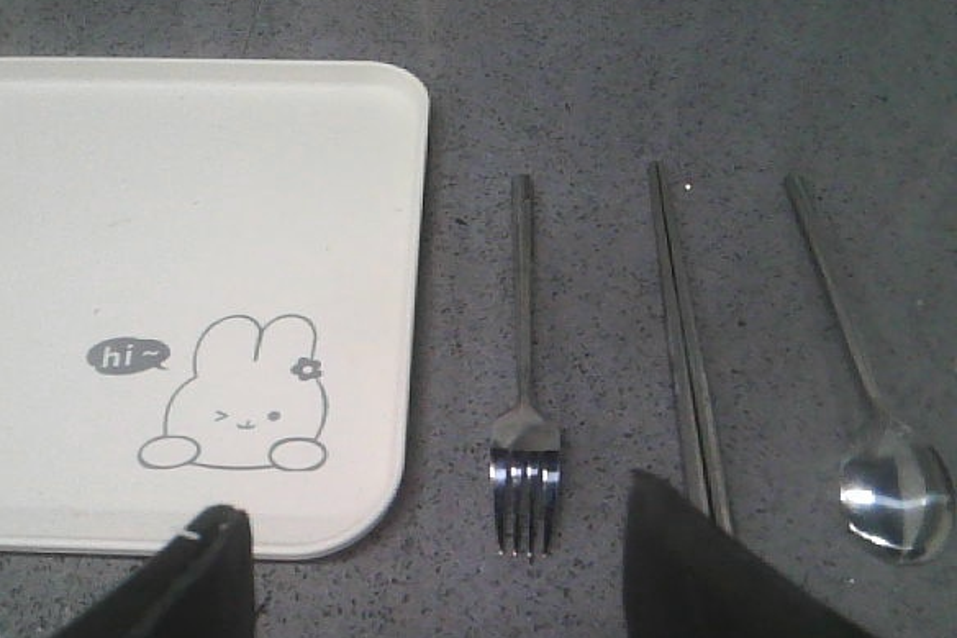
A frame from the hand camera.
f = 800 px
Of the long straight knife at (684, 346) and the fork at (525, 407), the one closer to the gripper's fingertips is the fork.
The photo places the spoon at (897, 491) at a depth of 27.3 cm.
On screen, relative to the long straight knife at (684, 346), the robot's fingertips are lower.
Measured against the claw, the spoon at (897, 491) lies right.
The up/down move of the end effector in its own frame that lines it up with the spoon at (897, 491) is 7.3 cm down.
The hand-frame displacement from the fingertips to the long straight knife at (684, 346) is 9.4 cm to the right, 4.2 cm down and 19.3 cm forward.
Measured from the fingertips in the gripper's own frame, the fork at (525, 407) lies 3.2 cm to the right, 5.7 cm down and 17.1 cm forward.
